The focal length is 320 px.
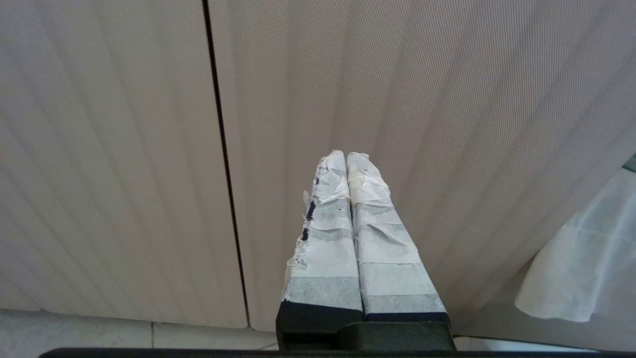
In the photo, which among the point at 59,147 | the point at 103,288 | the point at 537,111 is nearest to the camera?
the point at 537,111

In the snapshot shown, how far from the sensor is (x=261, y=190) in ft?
1.29

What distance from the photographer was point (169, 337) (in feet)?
2.36

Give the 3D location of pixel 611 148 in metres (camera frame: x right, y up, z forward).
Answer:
(0.300, 0.036, 0.328)

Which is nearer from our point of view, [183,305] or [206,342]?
[183,305]

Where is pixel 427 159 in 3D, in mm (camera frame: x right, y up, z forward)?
(116, 26, 347)

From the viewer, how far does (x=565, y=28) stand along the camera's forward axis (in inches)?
9.80

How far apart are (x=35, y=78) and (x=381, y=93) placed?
324mm

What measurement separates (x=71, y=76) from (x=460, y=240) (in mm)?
485

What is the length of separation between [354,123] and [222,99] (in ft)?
0.42

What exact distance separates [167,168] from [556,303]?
57.9 cm

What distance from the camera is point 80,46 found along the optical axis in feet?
0.90

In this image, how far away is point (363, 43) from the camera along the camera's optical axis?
10.34 inches

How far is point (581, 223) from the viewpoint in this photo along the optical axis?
1.419ft

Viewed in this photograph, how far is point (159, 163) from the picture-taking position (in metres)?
0.37

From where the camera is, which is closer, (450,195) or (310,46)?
(310,46)

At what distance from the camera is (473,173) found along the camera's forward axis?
360 millimetres

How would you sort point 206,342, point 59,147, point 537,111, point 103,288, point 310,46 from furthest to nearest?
point 206,342
point 103,288
point 59,147
point 537,111
point 310,46

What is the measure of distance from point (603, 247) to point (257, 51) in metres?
0.52

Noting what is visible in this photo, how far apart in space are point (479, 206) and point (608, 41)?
203 millimetres

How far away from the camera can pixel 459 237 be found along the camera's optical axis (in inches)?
17.40

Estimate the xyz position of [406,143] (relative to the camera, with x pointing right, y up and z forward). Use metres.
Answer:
(0.091, 0.042, 0.333)

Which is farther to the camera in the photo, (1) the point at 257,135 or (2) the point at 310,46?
(1) the point at 257,135
